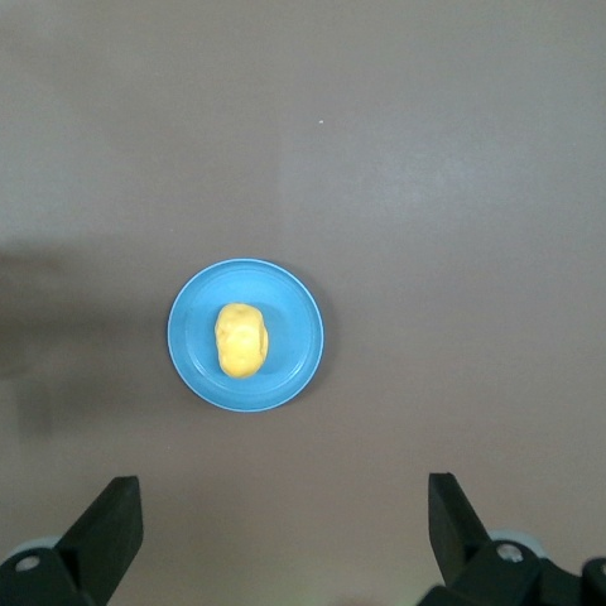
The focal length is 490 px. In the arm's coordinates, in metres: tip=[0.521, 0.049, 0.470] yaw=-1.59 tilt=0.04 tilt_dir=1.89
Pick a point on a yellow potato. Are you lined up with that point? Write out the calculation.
Yellow potato: at (243, 337)
Where the gripper would land: (320, 303)
Error right in the image: about -0.091 m
Error up in the image: about -0.033 m
Image right, in the arm's axes = (cos(yaw), sin(yaw)) = (cos(-1.59), sin(-1.59)) = (-0.019, -1.000)
Image up, in the arm's axes = (-sin(yaw), cos(yaw)) = (1.000, -0.019)
Move = error right * image right + error up * image up = -0.091 * (-0.019, -1.000) + (-0.033) * (1.000, -0.019) = (-0.031, 0.092) m
Target = tip + move = (0.521, 0.049) + (-0.031, 0.092) = (0.490, 0.141) m
Distance to move = sqrt((-0.031)^2 + 0.092^2) = 0.097 m
Lined up (within 0.02 m)? 0.097 >= 0.02, so no
